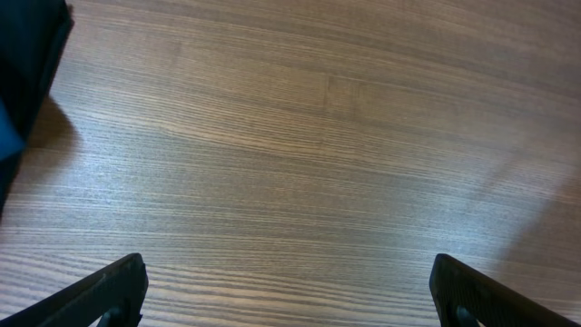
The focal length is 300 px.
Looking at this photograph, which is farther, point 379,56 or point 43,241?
point 379,56

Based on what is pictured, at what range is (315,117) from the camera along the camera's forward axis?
0.321 meters

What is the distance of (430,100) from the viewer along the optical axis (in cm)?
35.7

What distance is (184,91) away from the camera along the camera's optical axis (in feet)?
0.973

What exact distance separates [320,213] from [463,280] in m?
0.226

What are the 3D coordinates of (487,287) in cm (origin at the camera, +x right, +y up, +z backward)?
(4.7, -3.0, -7.0)

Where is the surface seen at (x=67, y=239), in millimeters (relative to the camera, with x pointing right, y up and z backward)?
(-193, -65, -252)

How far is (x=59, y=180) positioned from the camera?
0.259 m

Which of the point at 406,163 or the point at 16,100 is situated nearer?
the point at 16,100

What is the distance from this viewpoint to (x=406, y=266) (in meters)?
0.312

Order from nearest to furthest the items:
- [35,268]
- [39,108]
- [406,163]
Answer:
[35,268], [39,108], [406,163]

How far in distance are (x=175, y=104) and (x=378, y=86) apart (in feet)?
0.738

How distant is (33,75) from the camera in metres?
0.261

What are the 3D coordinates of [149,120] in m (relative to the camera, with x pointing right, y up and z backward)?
(-0.137, 0.043, -0.284)

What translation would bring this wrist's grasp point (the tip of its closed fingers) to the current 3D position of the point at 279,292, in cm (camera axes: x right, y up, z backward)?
(-1.1, -8.8, -18.6)

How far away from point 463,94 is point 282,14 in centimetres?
24.3

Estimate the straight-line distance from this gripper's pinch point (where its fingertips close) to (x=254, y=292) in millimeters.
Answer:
203

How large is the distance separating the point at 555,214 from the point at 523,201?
49mm

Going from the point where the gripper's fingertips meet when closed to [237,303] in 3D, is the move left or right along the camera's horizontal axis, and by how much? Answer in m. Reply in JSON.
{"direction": "left", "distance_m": 0.049}

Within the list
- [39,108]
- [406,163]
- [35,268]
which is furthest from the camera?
[406,163]

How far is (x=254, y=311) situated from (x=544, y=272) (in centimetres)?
34.3

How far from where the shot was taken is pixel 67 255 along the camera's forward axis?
25.0 cm

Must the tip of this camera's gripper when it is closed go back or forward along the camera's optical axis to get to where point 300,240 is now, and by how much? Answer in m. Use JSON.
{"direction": "forward", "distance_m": 0.198}

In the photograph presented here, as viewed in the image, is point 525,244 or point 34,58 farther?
point 525,244

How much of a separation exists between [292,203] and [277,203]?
16 mm

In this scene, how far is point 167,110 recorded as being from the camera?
29.0 centimetres

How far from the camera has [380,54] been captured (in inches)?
13.92
